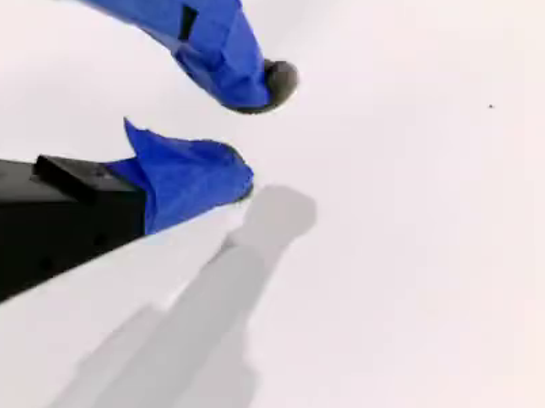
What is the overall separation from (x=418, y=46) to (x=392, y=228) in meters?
0.058

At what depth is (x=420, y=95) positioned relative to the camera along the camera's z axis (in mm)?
154

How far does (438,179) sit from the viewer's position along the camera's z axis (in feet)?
0.472

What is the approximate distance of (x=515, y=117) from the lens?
14.4cm

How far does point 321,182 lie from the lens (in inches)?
6.03

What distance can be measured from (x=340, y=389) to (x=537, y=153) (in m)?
0.079

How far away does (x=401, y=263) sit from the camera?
13.8 cm

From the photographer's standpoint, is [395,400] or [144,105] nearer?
[395,400]

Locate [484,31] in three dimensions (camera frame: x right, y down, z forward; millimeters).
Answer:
(62, -50, 156)

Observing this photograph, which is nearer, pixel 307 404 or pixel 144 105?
pixel 307 404

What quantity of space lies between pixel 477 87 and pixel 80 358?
0.445ft

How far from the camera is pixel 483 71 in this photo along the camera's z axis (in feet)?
0.497

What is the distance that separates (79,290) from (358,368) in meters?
0.084

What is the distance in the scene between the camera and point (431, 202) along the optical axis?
5.59 inches

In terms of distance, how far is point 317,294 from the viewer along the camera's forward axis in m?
0.141

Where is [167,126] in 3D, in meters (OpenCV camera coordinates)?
(-0.034, -0.025, 0.173)

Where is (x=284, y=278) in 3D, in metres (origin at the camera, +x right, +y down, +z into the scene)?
(0.003, 0.020, 0.146)

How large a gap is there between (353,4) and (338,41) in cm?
1.4

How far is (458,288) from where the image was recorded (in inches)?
5.19
